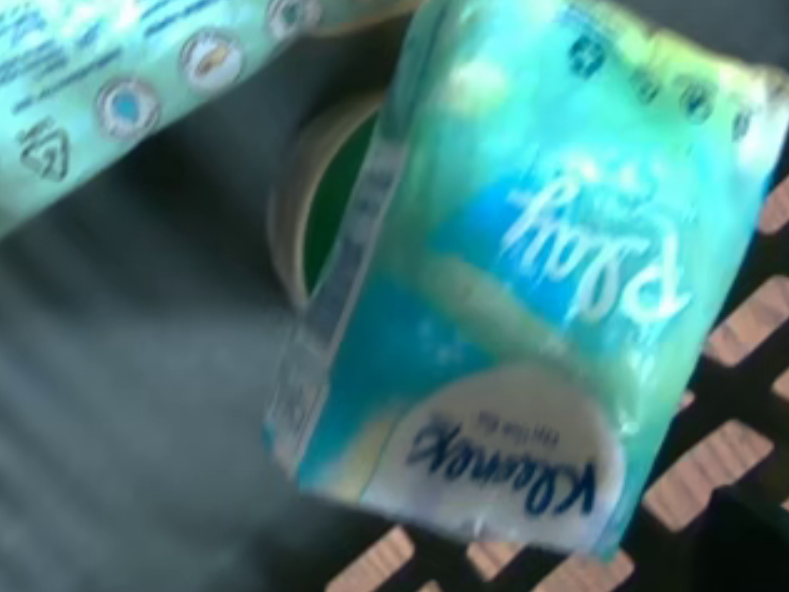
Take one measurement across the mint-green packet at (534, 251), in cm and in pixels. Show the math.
True span ≈ 7.5 cm
Edge pixels: (429, 525), (627, 12)
Apparent span = √((627 - 429)² + (525 - 12)²) = 550 px
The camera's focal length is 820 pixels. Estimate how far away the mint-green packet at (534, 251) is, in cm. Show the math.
Distance = focal length · true span / apparent span = 820 · 7.5 / 550 = 11.2 cm
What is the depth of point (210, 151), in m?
0.210
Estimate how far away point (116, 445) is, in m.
0.218
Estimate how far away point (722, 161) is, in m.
0.107
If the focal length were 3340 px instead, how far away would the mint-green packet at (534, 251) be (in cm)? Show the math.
Distance = focal length · true span / apparent span = 3340 · 7.5 / 550 = 45.5 cm
